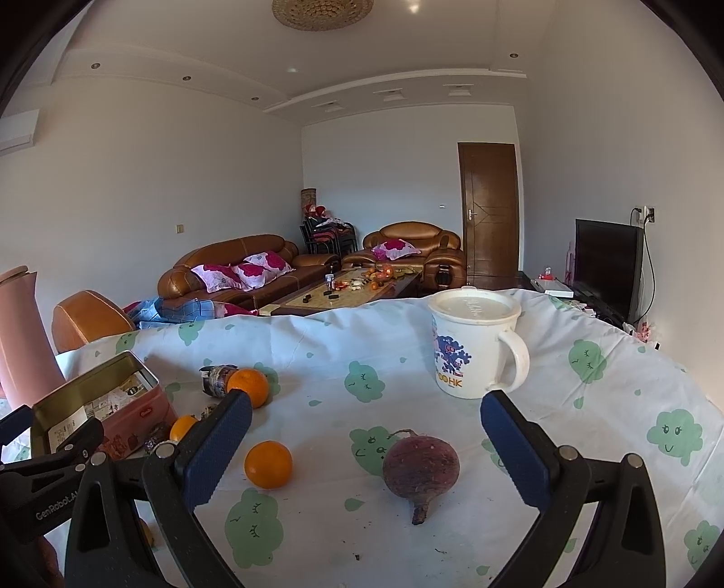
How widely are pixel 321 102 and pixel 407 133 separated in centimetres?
137.9

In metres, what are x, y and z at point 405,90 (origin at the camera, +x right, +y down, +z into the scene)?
(0.548, -3.030, 2.896)

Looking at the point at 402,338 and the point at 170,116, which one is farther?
the point at 170,116

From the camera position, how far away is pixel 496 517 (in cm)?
13.4

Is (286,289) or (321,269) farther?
(321,269)

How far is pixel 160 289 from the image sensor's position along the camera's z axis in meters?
2.110

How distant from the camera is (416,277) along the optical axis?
2.317 m

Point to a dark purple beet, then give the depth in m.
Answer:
(421, 468), 0.148 m

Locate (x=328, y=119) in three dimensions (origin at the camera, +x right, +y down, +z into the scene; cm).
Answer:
(-60.9, -322.1, 382.0)

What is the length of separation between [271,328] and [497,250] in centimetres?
420.0

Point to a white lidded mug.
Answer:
(473, 344)

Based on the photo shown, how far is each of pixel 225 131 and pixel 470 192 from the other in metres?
3.524

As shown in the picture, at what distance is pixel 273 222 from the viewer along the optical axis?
3712mm

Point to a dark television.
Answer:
(607, 266)

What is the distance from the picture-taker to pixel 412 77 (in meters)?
2.501

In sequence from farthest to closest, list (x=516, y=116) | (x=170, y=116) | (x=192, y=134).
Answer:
(x=516, y=116) > (x=192, y=134) > (x=170, y=116)

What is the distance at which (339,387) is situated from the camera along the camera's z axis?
31.3 centimetres

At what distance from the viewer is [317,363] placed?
1.092 feet

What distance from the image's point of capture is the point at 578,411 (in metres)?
0.202

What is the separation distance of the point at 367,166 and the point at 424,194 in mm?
1010
